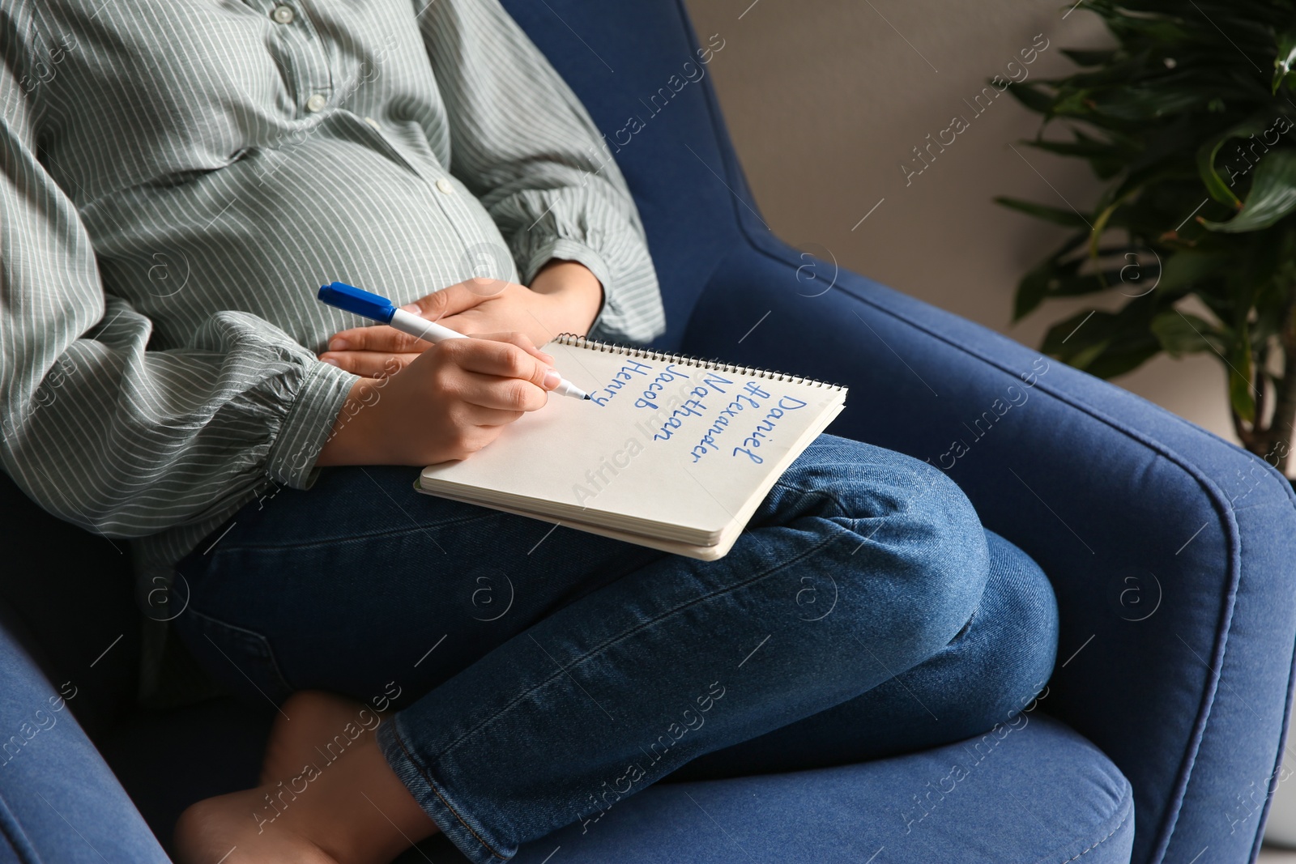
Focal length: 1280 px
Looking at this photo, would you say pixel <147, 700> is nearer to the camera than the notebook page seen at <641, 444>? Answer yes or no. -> no
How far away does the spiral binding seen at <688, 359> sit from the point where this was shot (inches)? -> I'd estimate 31.0 inches.
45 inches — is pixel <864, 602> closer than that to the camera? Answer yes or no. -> yes
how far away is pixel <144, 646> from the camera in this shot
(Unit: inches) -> Looks like 32.9 inches.
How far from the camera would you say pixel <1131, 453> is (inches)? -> 32.4 inches.
